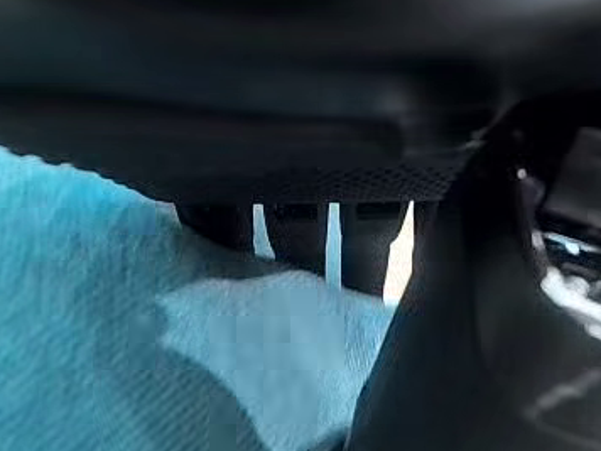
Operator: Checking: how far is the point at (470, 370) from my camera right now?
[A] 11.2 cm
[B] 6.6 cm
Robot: B
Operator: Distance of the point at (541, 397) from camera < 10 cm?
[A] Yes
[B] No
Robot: A
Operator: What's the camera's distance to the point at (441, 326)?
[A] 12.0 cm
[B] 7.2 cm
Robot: B
